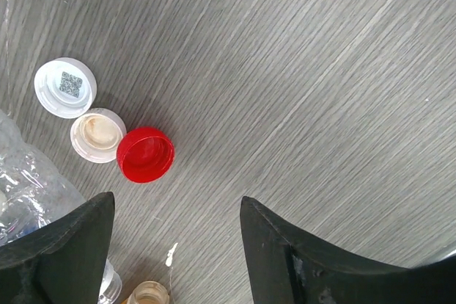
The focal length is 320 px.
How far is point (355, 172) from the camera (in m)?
0.191
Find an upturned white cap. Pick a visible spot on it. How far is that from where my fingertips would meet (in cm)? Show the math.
Where the fingertips would meet: pixel (174, 203), depth ≈ 14.9 cm
Upturned white cap: pixel (97, 135), depth ≈ 18.1 cm
Forward = object depth − fingertip depth = 18.1 − 14.9 = 3.2 cm
Right of the fingertips ≈ -4.5 cm
Down from the fingertips ≈ -3.5 cm
Straight-line distance = √(forward² + right² + down²) = √(3.2² + (-4.5)² + (-3.5)²) = 6.5 cm
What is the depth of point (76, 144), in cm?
18.2
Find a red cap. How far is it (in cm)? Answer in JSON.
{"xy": [145, 154], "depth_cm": 18.5}
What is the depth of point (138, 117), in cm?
18.2
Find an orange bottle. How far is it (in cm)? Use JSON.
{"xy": [147, 302], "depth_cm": 22.1}
